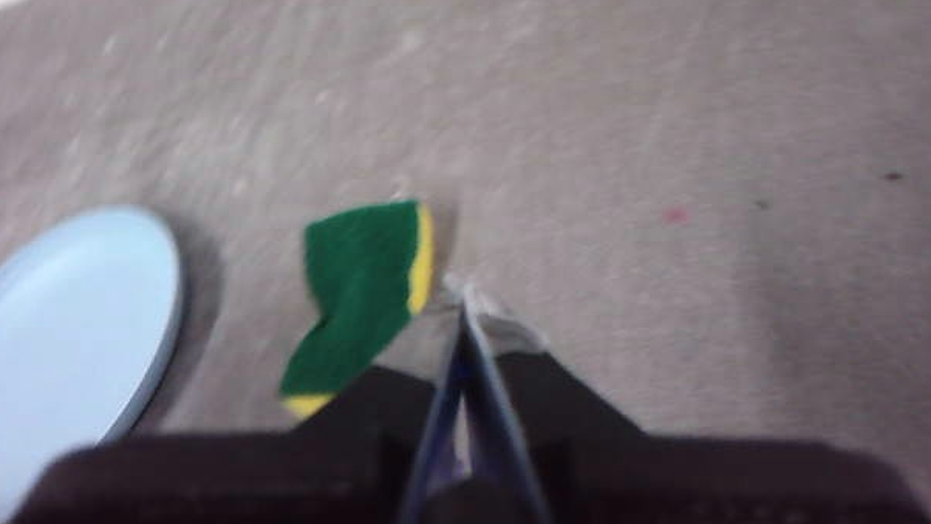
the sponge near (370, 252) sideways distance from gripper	left by 2 inches
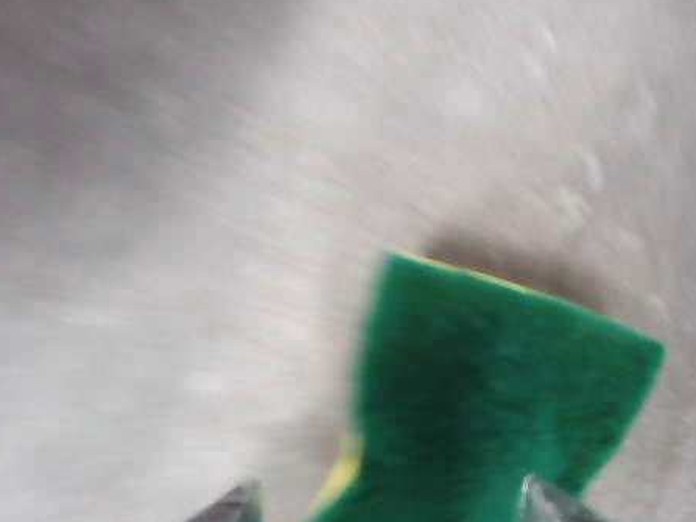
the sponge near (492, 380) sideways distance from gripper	right by 1 inch
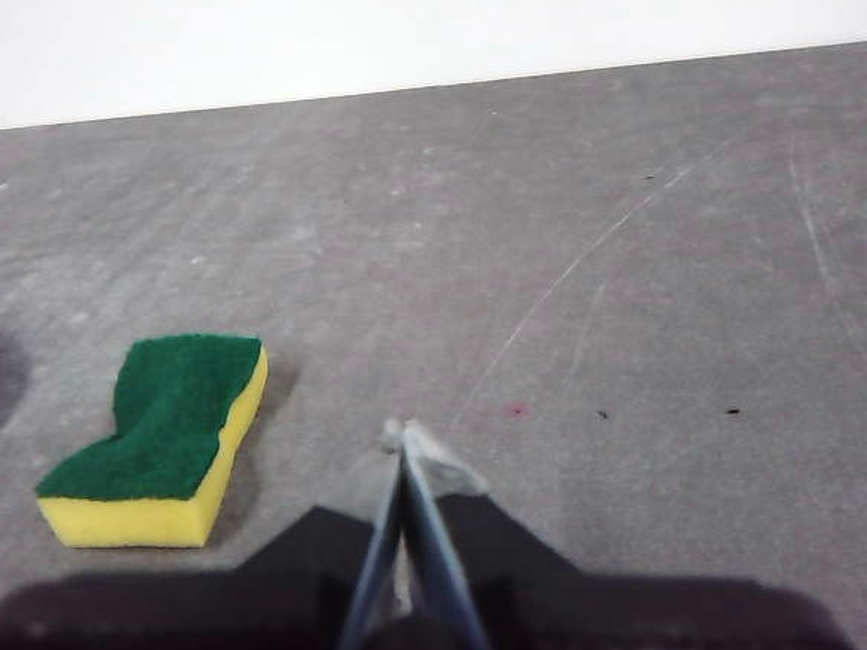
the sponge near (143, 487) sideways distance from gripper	left by 4 inches
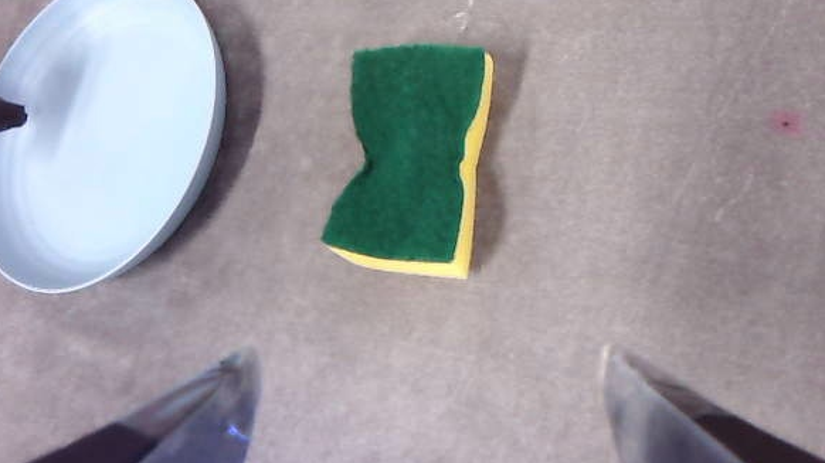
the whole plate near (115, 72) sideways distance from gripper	left by 8 inches
